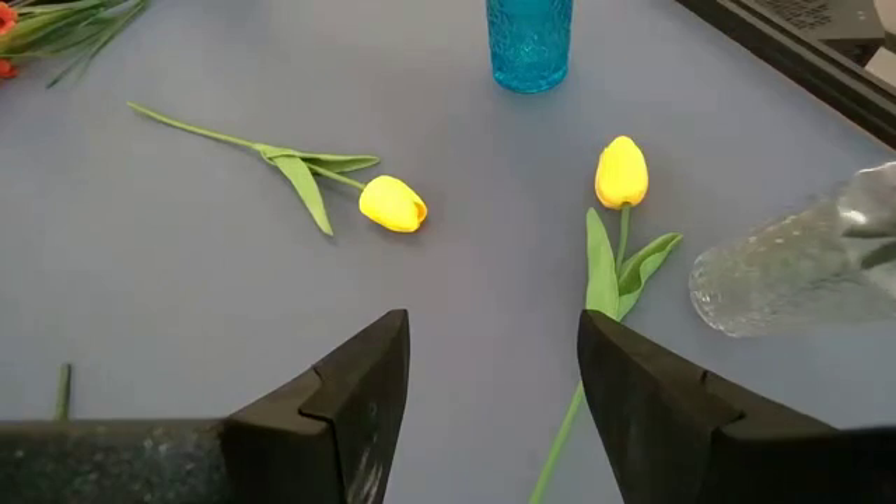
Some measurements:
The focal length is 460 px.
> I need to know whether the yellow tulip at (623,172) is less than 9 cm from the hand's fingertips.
No
